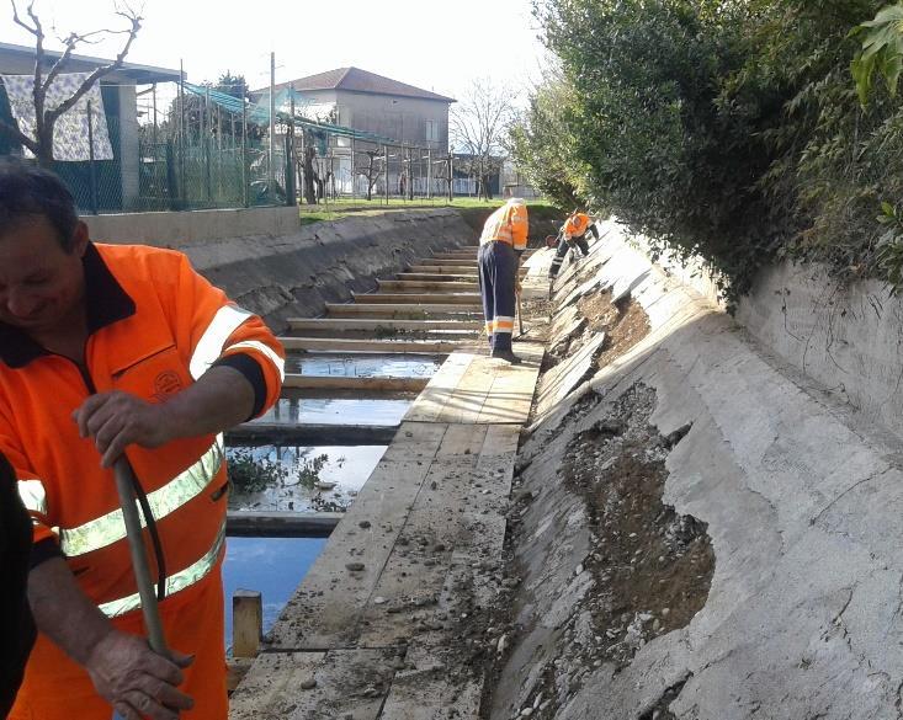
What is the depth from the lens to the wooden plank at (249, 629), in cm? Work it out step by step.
Opposite edges: (247, 590), (247, 658)
Real size across the view ≈ 31.8 cm
Apparent size = 658 - 590 = 68 px
Focal length ≈ 960 px
Distance from the camera = focal length × real size / apparent size = 960 × 31.8 / 68 = 448.9 cm
